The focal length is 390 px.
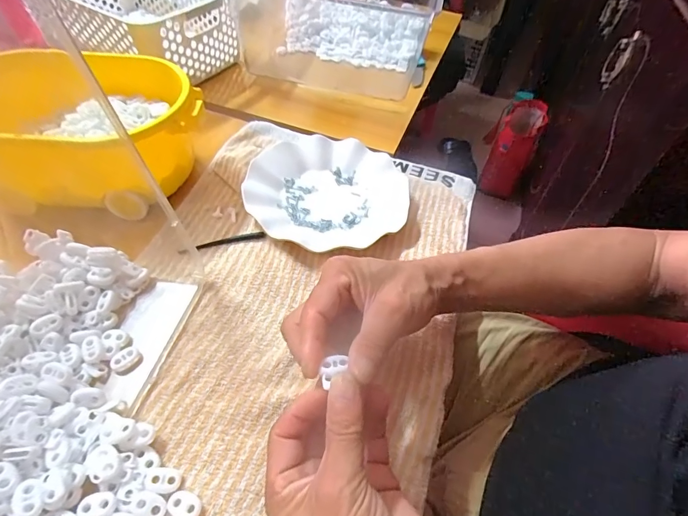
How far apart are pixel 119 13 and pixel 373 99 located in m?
0.502

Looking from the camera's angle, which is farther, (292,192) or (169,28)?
(169,28)

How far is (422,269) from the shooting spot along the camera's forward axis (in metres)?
0.291

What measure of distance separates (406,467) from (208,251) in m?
0.268

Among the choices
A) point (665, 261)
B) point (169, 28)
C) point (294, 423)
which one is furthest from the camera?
point (169, 28)

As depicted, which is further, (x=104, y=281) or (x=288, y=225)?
(x=288, y=225)

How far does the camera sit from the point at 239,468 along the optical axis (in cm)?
28.1

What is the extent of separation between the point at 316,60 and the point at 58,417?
63.8cm

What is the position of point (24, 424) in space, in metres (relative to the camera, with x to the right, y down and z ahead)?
(-0.212, 0.110, 0.261)

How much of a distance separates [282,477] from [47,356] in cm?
20.8

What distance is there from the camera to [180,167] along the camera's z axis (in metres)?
0.431

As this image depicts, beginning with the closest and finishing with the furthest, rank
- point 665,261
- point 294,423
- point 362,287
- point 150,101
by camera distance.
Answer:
1. point 294,423
2. point 362,287
3. point 665,261
4. point 150,101

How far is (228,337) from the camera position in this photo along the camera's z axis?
0.344 m

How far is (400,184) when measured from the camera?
1.521 ft

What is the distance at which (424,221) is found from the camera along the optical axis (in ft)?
1.496

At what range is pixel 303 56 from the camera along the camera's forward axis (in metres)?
0.696

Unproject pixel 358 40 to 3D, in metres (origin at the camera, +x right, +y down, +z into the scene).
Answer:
(0.026, -0.394, 0.714)

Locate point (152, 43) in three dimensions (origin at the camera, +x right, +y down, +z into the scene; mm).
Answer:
(-251, -281, 514)

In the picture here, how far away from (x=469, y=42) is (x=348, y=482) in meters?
1.830

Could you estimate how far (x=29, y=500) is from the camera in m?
0.237

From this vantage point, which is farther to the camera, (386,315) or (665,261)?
(665,261)

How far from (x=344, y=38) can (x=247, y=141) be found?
34.0 cm

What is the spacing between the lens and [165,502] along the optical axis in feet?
0.853
